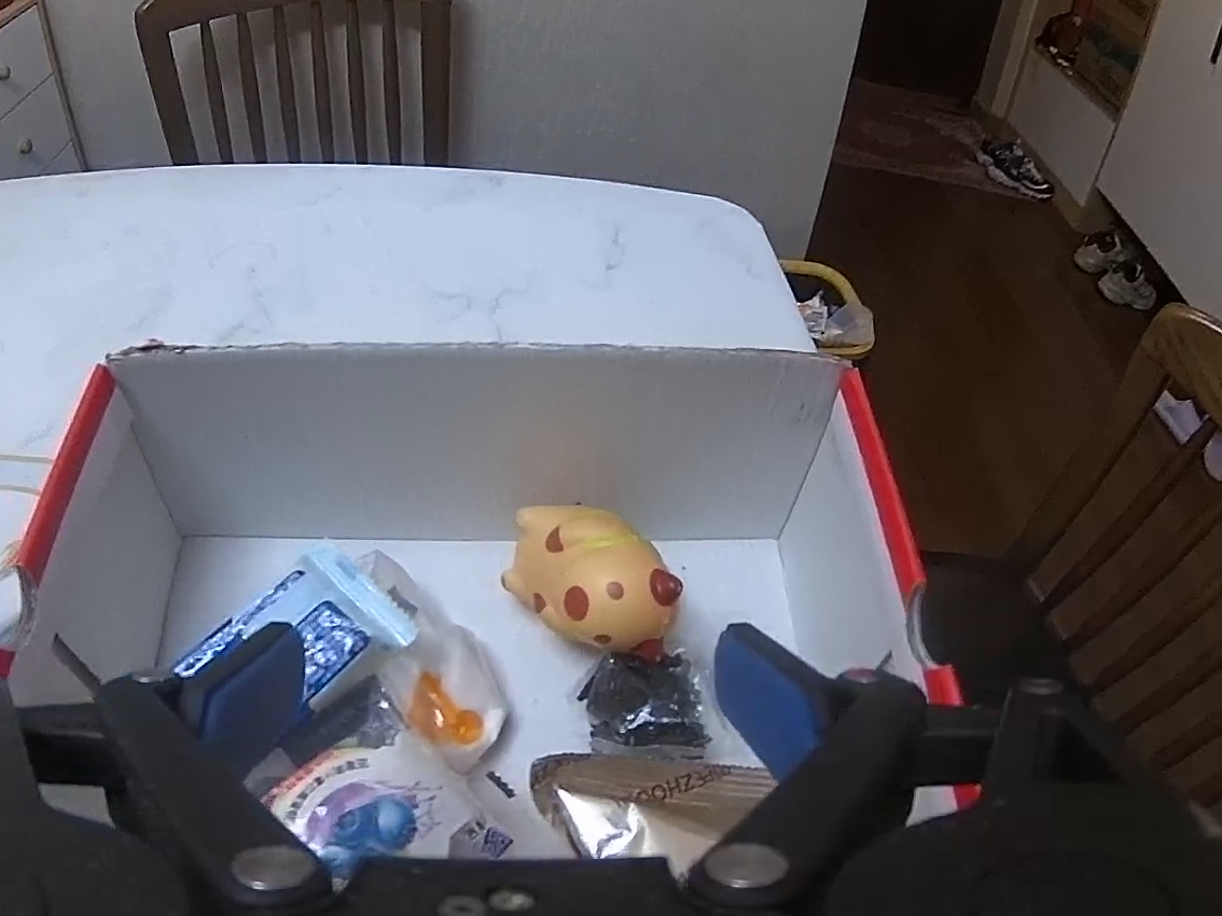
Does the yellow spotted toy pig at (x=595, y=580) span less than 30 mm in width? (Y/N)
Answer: N
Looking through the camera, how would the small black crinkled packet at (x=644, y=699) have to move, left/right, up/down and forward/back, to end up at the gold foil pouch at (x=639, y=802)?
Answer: left 7 mm, down 21 mm and back 40 mm
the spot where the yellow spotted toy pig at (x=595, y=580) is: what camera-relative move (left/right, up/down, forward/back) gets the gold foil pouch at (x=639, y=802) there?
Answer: left 11 mm, up 63 mm and forward 42 mm
